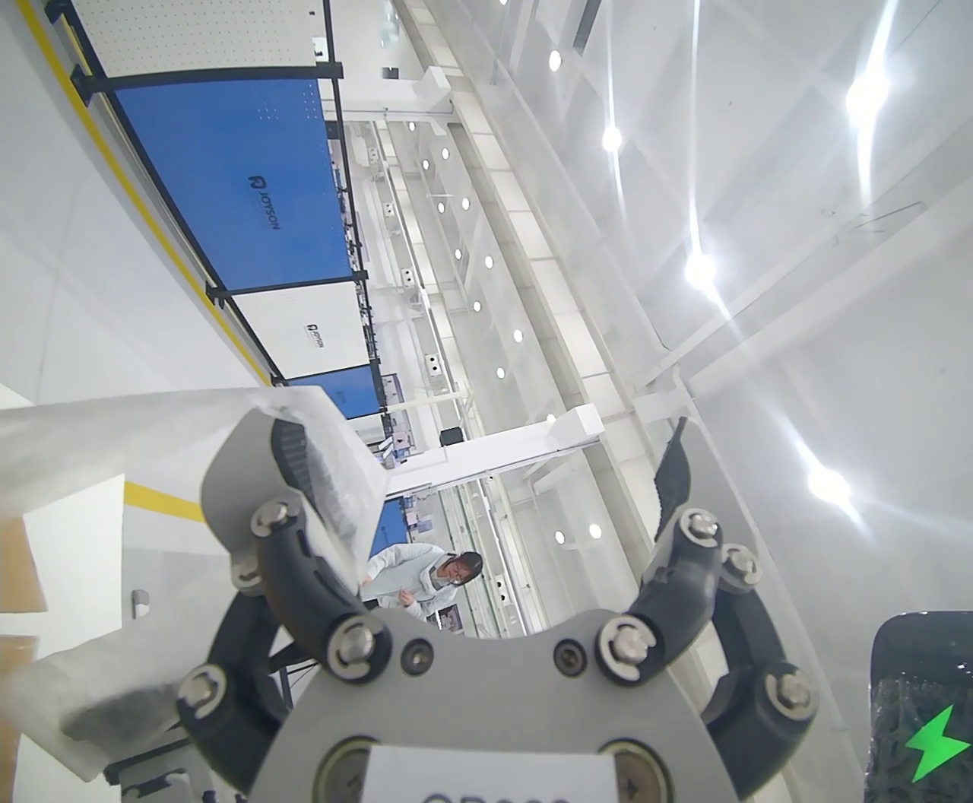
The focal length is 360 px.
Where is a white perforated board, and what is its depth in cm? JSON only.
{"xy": [309, 330], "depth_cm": 316.3}
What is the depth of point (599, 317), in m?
5.822
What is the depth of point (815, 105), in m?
3.167
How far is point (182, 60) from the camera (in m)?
1.404
